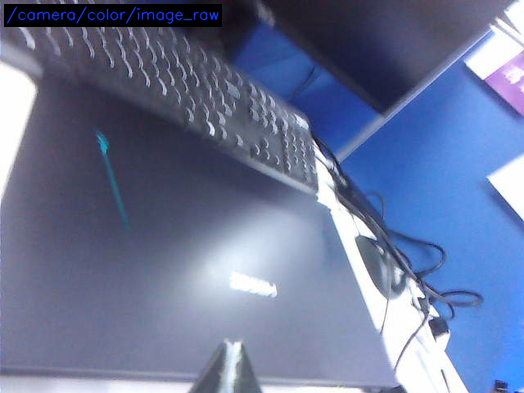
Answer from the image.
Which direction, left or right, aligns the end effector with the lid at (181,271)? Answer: From what I can see, left.
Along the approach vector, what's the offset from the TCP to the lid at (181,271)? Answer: 15.0cm from the fingertips.
